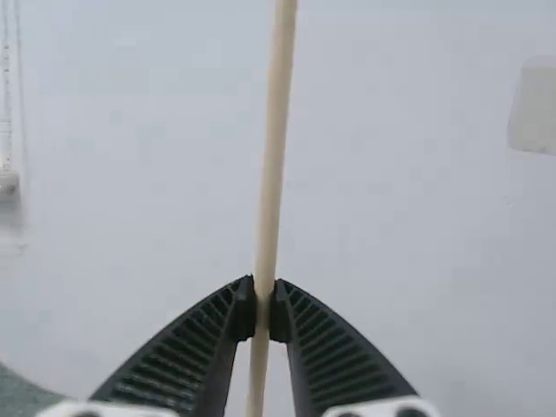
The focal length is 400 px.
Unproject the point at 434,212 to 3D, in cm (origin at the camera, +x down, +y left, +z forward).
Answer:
(0.3, -12.0, 30.4)

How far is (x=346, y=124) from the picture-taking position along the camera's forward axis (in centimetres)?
31.7

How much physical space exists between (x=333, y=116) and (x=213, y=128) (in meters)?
0.110

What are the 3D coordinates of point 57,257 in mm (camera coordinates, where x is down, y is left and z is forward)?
(55, 250, 463)

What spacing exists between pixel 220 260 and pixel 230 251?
0.016 meters

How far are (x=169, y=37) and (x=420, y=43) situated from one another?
0.710 feet

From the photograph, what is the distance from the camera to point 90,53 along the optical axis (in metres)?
0.399

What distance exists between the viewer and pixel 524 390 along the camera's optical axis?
0.968 ft

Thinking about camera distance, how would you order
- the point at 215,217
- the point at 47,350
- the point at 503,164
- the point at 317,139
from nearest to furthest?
the point at 503,164 < the point at 317,139 < the point at 215,217 < the point at 47,350

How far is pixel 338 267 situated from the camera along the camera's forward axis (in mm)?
339

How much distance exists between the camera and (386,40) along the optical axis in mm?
295

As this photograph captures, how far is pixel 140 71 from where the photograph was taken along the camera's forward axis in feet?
1.252

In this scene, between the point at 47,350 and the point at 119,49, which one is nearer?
the point at 119,49

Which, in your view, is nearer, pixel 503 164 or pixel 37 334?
pixel 503 164

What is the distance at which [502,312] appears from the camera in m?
0.295

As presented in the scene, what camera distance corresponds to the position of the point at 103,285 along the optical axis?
0.444 metres

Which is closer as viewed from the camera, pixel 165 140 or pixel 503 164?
pixel 503 164

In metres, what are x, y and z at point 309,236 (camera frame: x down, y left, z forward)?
(0.025, -0.027, 0.345)

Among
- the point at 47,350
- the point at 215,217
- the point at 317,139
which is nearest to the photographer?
the point at 317,139

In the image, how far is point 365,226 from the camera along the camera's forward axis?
1.067 ft

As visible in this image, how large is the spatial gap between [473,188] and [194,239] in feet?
0.817

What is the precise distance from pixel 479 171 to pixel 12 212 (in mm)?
494

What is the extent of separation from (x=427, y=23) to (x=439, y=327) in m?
0.229
